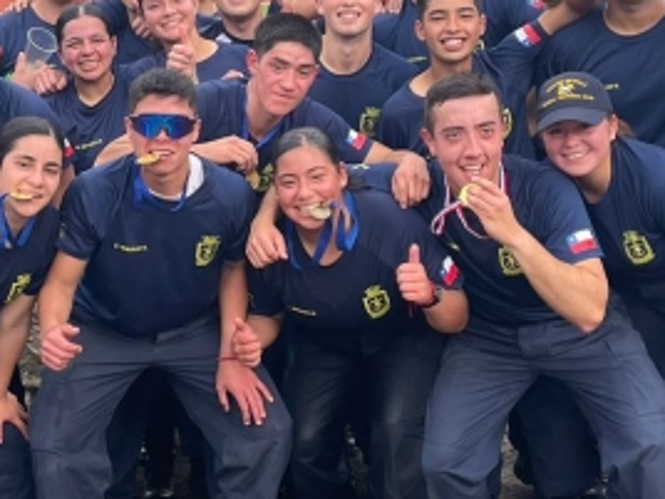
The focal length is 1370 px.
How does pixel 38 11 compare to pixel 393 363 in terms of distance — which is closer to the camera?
pixel 393 363

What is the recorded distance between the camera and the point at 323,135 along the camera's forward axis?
4685mm

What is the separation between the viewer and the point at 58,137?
4.67m

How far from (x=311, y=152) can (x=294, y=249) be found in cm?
45

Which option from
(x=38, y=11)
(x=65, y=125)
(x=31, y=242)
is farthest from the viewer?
(x=38, y=11)

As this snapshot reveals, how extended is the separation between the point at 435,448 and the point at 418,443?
155mm

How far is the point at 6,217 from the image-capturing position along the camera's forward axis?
4643 millimetres

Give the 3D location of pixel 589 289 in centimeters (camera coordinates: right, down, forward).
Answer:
(85, 13, 463)

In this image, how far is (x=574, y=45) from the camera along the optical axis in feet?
17.8

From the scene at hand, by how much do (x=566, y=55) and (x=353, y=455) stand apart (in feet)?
7.34

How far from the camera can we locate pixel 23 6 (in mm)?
7068

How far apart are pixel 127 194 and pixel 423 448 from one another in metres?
1.40

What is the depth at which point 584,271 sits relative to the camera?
463cm

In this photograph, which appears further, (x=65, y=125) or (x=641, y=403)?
(x=65, y=125)

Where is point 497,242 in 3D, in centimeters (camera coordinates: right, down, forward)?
(56, -3, 471)

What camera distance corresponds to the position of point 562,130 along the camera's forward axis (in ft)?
15.5

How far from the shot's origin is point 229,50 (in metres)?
6.10

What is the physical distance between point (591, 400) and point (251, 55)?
7.18 feet

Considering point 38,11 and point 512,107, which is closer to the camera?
point 512,107

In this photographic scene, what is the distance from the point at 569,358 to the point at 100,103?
88.2 inches

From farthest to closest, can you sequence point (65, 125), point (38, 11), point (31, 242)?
point (38, 11)
point (65, 125)
point (31, 242)

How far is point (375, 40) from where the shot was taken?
20.1ft

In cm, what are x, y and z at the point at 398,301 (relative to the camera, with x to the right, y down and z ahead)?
(24, 19, 510)
